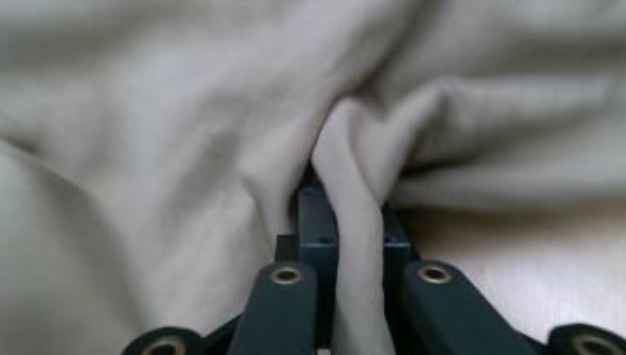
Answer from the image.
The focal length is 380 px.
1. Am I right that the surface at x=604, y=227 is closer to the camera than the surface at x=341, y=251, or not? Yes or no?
No
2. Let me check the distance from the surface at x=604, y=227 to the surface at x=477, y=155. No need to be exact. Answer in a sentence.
In the real scene, the surface at x=604, y=227 and the surface at x=477, y=155 are separated by 4 cm, point to point.
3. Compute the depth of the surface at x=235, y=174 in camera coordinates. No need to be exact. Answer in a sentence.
The camera sees the surface at x=235, y=174 at a depth of 15 cm.
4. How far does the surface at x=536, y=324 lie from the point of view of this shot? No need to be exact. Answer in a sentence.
In this image, the depth of the surface at x=536, y=324 is roughly 9 cm.
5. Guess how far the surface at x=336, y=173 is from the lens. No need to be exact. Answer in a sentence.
In camera coordinates, the surface at x=336, y=173 has a depth of 10 cm.
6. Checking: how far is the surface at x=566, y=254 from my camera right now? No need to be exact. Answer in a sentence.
The distance from the camera to the surface at x=566, y=254 is 11 cm.
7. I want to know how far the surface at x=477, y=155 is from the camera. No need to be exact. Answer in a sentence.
The range from the camera to the surface at x=477, y=155 is 13 cm.
